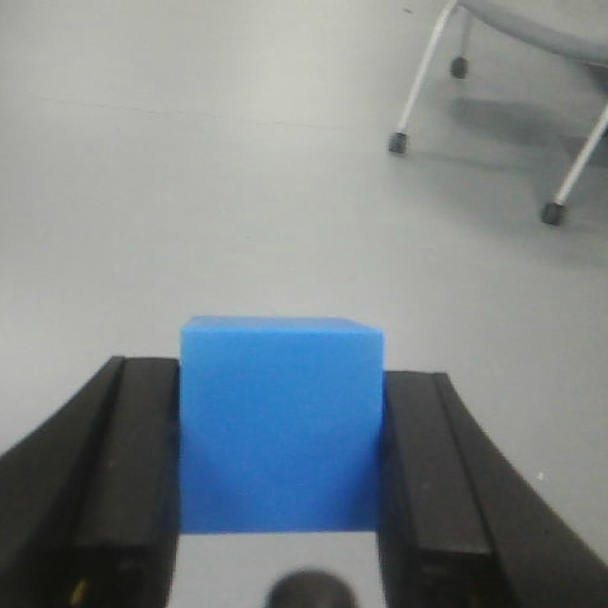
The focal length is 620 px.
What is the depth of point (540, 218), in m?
1.64
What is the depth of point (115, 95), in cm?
174.6
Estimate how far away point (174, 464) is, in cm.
11.4
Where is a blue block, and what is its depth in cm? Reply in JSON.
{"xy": [283, 393], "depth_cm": 12.9}
